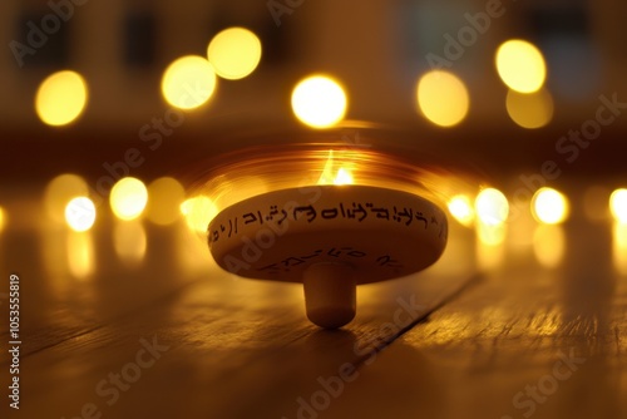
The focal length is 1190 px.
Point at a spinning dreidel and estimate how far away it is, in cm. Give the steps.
Location: (330, 227)
Endpoints: (210, 240), (445, 217)
Apparent span = sqrt((445 - 210)^2 + (240 - 217)^2) = 236 px
True span ≈ 4.4 cm
Distance from the camera = focal length * true span / apparent span = 1190 * 4.4 / 236 = 22.2 cm
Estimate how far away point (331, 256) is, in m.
0.22
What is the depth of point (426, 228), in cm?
22.0
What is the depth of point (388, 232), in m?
0.21
